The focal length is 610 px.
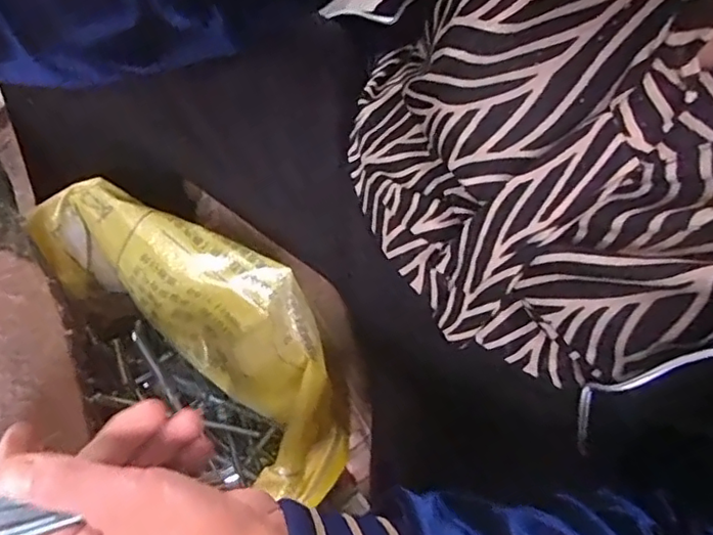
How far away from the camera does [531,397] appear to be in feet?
1.210

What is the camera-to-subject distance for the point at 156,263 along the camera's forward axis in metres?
0.444

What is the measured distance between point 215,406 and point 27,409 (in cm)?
21.8

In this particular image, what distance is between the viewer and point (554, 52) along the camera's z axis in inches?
9.42

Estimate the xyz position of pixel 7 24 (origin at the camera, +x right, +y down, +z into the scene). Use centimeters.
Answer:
(-17.5, -12.2, 29.2)

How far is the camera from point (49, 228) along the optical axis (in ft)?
1.464

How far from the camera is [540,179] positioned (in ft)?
0.850

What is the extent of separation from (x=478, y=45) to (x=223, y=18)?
0.479 ft

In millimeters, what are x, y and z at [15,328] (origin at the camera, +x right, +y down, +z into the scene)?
(-193, 35, 331)

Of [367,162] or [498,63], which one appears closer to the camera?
[498,63]

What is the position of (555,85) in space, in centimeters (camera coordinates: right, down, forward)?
(7.7, -7.1, 24.7)

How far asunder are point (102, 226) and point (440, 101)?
282 mm

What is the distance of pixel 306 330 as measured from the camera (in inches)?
15.71

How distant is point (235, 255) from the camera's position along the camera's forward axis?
0.442 meters

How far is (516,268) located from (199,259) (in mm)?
244

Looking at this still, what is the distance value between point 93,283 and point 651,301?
0.445 meters

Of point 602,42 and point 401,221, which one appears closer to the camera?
point 602,42

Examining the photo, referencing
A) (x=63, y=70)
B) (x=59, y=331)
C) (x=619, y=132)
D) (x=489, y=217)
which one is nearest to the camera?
(x=619, y=132)

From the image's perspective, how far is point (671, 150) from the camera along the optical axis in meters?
0.219

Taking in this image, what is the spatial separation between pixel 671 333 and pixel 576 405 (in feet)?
0.407

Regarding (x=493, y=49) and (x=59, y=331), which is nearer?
(x=493, y=49)

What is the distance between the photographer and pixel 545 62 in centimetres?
24.3

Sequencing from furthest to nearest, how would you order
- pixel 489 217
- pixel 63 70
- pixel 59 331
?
pixel 59 331, pixel 63 70, pixel 489 217
